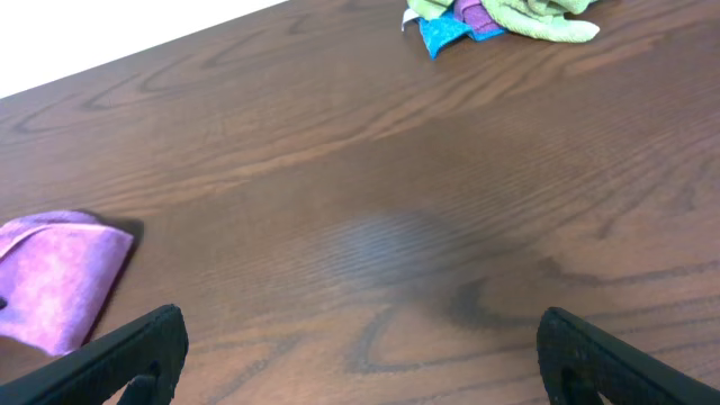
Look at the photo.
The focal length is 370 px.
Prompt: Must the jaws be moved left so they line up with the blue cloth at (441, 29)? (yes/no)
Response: no

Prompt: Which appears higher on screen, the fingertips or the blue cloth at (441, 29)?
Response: In the image, the blue cloth at (441, 29) appears higher than the fingertips.

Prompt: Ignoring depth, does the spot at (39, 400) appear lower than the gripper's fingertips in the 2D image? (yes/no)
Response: Yes.

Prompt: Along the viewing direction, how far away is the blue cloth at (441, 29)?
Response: The depth is 445 mm.

